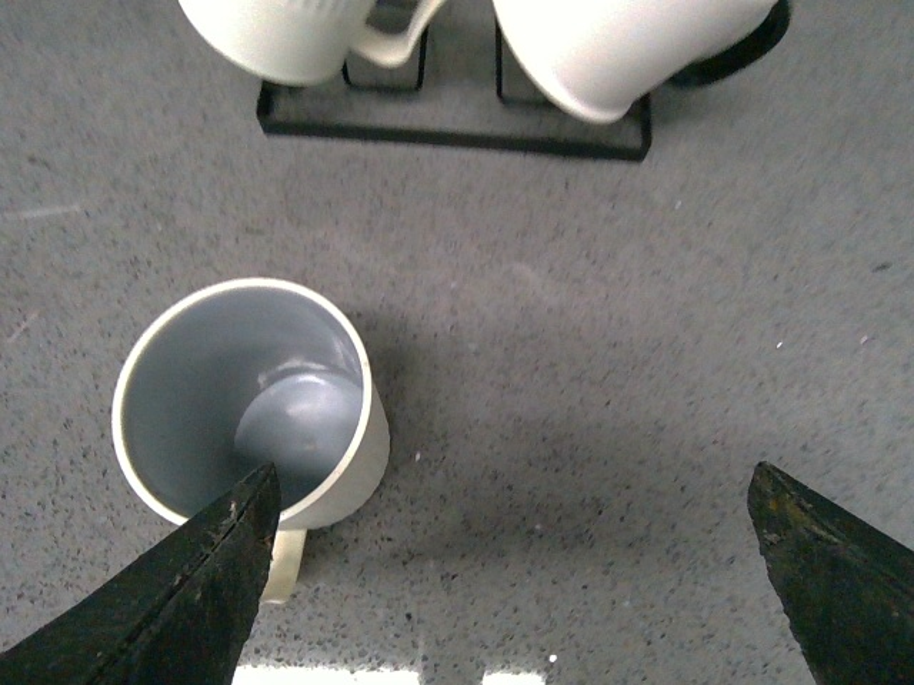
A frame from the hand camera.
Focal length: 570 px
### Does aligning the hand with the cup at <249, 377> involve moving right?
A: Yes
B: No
B: No

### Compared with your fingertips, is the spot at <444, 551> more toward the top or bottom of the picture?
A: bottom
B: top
A: bottom

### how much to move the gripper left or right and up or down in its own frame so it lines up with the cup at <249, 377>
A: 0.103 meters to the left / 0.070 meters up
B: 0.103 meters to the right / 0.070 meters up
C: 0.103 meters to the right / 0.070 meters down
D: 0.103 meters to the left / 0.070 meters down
D: 0.103 meters to the left / 0.070 meters down

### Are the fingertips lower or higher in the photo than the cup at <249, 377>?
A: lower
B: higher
A: lower

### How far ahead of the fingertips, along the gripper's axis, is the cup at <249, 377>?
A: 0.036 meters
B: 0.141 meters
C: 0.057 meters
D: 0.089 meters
B: 0.141 meters

